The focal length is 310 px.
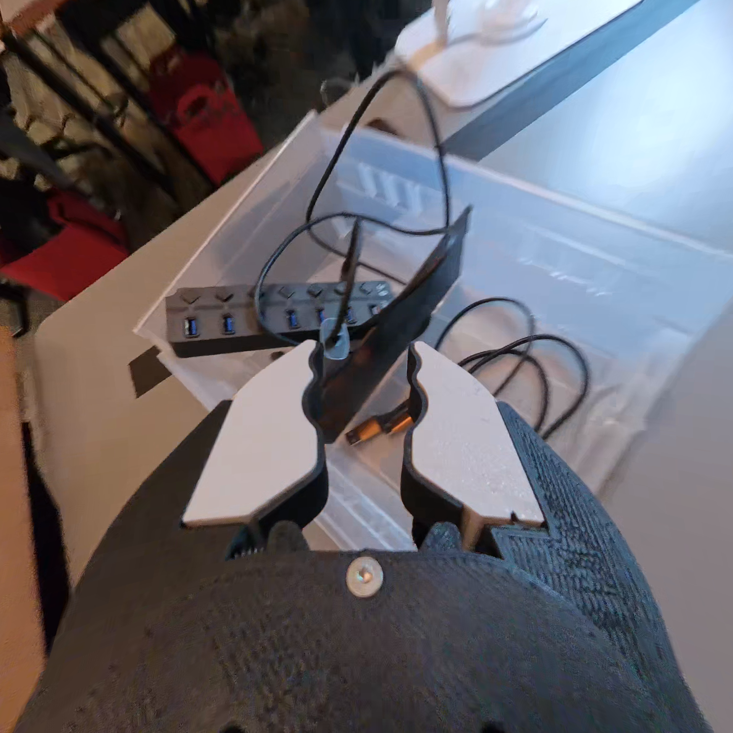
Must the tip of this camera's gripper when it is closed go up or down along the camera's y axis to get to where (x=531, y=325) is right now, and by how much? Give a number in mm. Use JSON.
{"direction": "up", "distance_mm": 23}

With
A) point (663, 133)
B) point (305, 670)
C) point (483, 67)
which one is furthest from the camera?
point (483, 67)

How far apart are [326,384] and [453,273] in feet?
0.421

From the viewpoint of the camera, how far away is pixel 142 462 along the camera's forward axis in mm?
313

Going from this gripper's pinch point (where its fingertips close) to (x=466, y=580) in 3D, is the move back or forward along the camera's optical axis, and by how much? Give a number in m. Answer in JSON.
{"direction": "back", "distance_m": 0.095}

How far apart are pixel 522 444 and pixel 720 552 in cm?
22.2

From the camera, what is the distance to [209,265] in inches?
9.36

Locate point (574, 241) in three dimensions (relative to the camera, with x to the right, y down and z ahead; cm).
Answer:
(12.0, -7.2, 17.7)

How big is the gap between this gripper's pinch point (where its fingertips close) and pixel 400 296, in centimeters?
6.4

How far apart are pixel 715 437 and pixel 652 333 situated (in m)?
0.082

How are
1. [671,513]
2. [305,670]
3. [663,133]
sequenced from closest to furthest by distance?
[305,670], [671,513], [663,133]

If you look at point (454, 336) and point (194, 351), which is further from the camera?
point (454, 336)

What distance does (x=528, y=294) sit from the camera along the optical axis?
238mm

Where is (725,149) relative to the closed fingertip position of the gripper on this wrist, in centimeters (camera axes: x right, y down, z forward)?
(28.8, -16.5, 10.2)

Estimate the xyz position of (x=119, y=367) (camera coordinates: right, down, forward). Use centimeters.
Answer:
(-28.6, 0.2, 35.6)

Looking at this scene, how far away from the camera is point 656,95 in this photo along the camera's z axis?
0.275m

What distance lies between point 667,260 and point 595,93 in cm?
25.5

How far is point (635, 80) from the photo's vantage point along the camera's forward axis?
284 millimetres

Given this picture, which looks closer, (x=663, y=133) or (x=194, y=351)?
(x=194, y=351)

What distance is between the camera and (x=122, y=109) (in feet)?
6.215

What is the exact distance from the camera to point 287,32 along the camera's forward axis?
1.668m

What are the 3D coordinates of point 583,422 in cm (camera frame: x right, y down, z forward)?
(15.6, 4.1, 22.1)

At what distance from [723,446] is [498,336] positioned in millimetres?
153

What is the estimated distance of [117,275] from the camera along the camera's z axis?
0.401m

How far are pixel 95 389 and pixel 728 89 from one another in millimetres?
679

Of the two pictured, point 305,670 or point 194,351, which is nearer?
point 305,670

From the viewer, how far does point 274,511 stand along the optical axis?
6.4 cm
